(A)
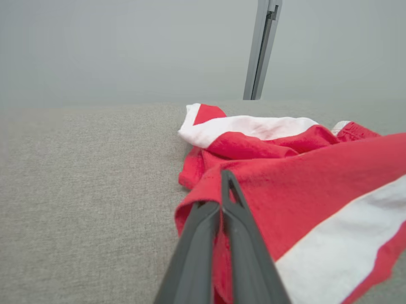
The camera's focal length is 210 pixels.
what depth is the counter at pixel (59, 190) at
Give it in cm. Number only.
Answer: 18.0
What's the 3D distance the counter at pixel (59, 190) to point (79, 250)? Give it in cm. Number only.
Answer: 6.5
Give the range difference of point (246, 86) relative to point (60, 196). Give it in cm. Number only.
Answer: 48.3
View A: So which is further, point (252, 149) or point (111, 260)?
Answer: point (252, 149)
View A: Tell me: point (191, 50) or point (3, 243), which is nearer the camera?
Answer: point (3, 243)
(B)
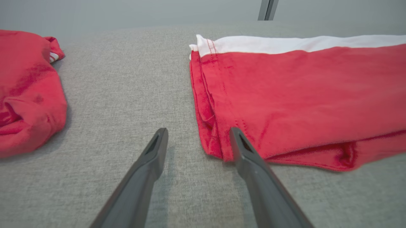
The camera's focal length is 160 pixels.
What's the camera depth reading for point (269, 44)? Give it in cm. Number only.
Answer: 18.9
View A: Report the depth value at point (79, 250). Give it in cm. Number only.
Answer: 13.9
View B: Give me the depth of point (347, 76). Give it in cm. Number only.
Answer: 15.3
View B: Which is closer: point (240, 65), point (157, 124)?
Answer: point (157, 124)
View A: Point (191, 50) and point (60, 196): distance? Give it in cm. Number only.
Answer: 50.6
